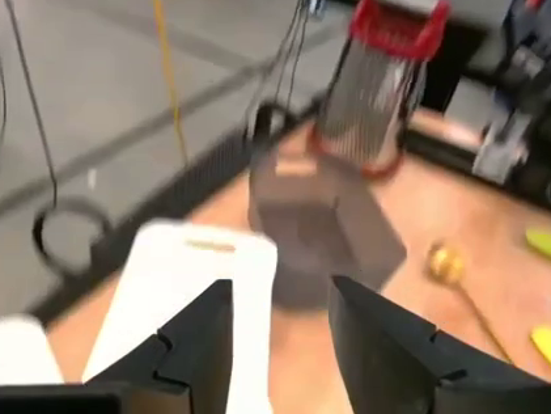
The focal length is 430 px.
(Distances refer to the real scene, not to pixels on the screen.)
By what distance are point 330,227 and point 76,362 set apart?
33.7 cm

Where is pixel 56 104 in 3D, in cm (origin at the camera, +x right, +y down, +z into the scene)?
(-115.0, -54.1, 214.2)

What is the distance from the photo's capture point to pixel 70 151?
6.176 feet

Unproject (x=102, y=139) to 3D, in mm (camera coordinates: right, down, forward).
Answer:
(-833, -324, 1981)

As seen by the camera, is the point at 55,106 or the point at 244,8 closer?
the point at 55,106

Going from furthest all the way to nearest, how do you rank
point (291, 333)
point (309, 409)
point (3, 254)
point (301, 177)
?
1. point (3, 254)
2. point (301, 177)
3. point (291, 333)
4. point (309, 409)

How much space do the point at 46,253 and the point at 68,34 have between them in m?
1.972

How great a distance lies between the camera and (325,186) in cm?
59.2

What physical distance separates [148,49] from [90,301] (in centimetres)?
270.6

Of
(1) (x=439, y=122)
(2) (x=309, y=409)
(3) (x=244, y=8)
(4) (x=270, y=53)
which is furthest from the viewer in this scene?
(3) (x=244, y=8)

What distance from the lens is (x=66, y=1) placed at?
3183 mm

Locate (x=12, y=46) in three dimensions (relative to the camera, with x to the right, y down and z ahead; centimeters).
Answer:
(-164.4, -100.4, 252.0)

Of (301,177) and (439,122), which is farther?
(439,122)

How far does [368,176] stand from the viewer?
652 millimetres

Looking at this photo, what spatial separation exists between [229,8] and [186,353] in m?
3.843

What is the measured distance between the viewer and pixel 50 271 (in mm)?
1393

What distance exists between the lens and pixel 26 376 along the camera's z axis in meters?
0.325

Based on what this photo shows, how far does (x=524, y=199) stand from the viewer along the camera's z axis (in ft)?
2.223

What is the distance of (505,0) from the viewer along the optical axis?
0.950 metres

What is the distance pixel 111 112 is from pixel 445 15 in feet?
6.401

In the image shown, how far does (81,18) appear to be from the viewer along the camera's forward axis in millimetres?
2972

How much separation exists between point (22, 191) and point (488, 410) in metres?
1.917

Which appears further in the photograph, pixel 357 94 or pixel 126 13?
pixel 126 13
